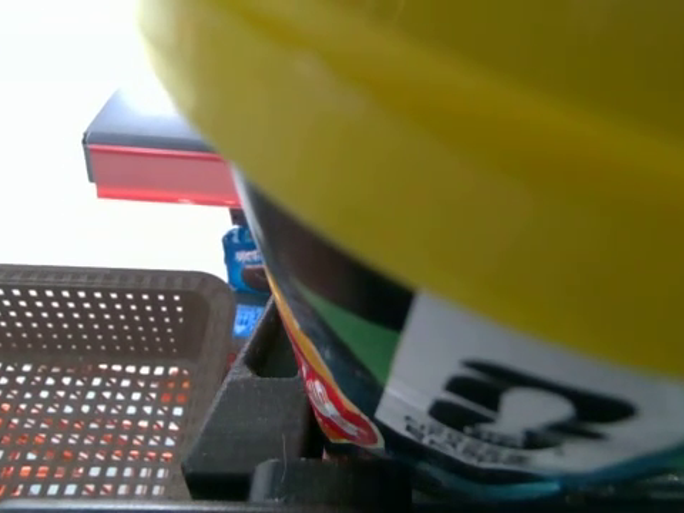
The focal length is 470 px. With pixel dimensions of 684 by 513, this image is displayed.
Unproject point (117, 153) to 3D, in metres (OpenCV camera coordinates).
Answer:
(-0.156, -0.072, 0.339)

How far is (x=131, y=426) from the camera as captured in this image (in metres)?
0.331

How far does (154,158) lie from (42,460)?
8.42 inches

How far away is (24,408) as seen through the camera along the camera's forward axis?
336 millimetres

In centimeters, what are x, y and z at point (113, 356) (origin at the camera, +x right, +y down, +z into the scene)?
(-16.7, 7.4, 35.5)

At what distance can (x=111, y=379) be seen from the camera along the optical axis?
0.352m

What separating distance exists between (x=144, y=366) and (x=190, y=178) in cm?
14.2

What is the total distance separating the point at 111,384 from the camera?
0.351 meters

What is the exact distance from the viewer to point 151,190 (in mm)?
351

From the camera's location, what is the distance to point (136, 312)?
33.3cm

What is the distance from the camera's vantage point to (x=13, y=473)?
0.314m

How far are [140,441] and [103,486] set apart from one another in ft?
0.108

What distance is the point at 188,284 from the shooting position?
32.5 cm

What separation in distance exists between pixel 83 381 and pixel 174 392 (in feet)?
0.222

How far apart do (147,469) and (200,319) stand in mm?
104

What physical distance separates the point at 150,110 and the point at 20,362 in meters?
0.207

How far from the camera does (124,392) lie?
0.344 metres

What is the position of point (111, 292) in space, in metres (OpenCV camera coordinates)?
(-0.153, 0.025, 0.325)
